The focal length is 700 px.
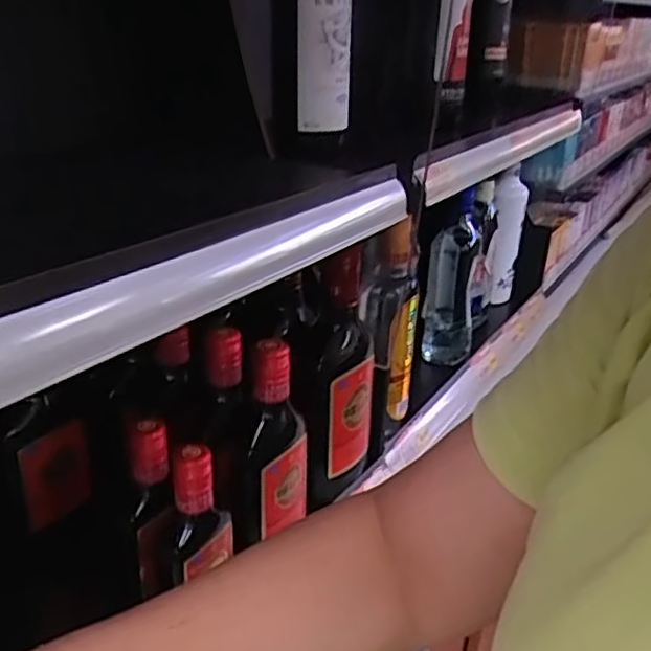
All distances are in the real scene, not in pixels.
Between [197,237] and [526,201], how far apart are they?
0.869 m

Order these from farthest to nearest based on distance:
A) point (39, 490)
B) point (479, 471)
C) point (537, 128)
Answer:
point (537, 128)
point (39, 490)
point (479, 471)

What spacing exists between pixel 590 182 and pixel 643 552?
1.394 metres

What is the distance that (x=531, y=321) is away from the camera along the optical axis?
1108 mm

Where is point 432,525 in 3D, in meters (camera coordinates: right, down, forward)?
(0.052, 0.098, 0.339)

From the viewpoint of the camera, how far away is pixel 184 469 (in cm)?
45.5

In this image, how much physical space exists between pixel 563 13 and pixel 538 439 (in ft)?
3.732

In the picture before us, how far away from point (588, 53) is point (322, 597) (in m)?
1.066

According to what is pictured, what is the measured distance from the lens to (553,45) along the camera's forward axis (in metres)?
1.226

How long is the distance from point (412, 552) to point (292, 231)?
0.223 meters

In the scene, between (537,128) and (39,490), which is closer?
(39,490)

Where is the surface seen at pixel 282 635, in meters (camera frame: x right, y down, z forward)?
(-0.020, 0.144, 0.324)

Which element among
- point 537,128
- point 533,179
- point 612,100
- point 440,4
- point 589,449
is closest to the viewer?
point 589,449

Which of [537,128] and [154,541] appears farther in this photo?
[537,128]

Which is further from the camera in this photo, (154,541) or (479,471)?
(154,541)

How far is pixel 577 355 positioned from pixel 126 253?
207 millimetres

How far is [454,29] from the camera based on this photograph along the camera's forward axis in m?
0.846

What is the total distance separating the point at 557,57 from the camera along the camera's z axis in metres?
1.253

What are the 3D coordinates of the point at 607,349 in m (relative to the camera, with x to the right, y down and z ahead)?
(0.103, 0.009, 0.254)

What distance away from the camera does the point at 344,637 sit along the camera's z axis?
332 millimetres

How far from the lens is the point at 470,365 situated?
92.5 centimetres

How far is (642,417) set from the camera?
0.223m

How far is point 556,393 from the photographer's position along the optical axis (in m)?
0.275
